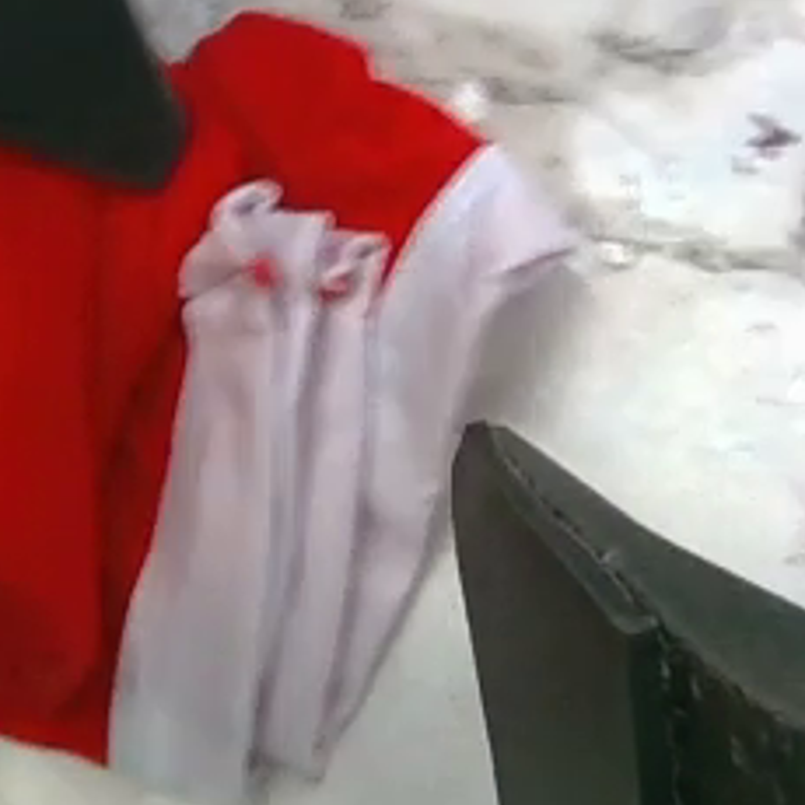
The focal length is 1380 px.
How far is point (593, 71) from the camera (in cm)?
21.6
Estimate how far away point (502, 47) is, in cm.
22.3
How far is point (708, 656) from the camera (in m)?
0.083
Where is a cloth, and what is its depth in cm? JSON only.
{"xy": [148, 421], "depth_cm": 21.6}
